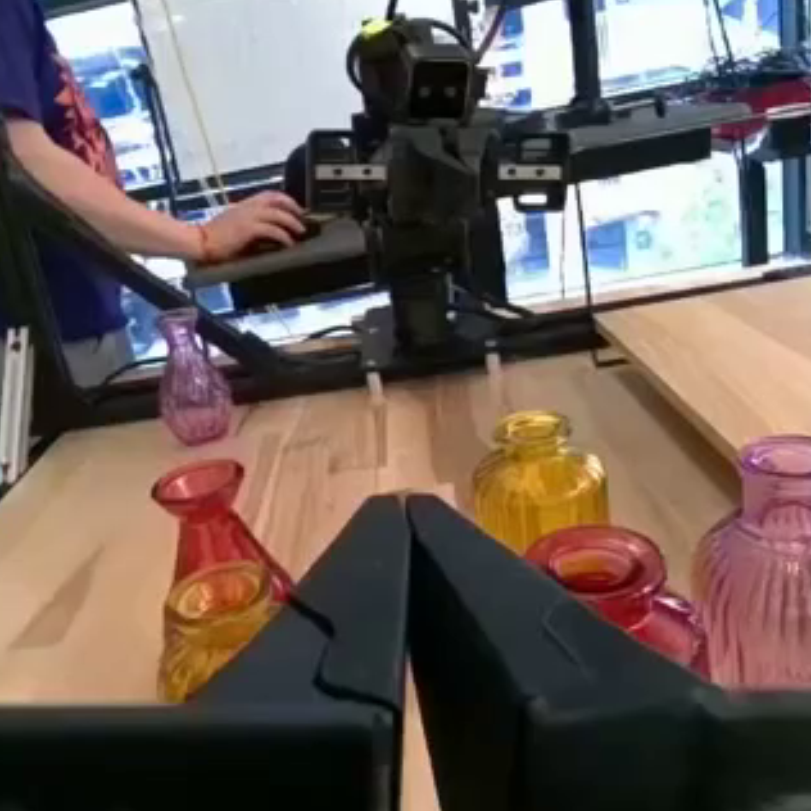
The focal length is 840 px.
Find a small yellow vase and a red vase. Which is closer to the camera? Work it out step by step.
Small yellow vase: at (542, 483), depth ≈ 36.0 cm
Red vase: at (604, 563), depth ≈ 21.1 cm
Comparison: 21.1 < 36.0
Closer: red vase
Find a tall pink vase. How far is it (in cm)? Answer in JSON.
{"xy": [799, 573], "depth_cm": 23.8}
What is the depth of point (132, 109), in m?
2.880
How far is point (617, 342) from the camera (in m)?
0.627
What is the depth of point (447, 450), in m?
0.602
